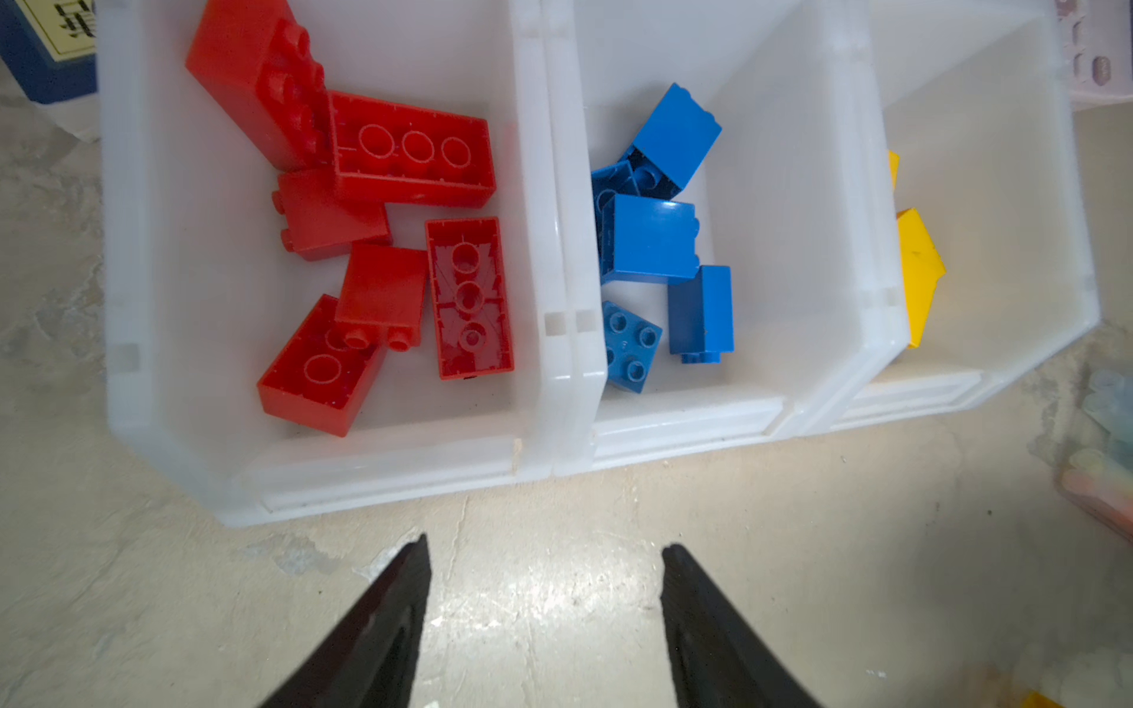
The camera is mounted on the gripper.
Question: Project the centers of the yellow lego @ column 922, row 264 and the blue brick @ column 651, row 229 onto the image's horizontal axis. Which end of the resulting interval, right or left, comes from the yellow lego @ column 922, row 264?
Answer: right

Question: Listing them left to right as the camera sees them, which should I name first, the yellow lego @ column 922, row 264 or the blue lego @ column 702, row 335?
Answer: the blue lego

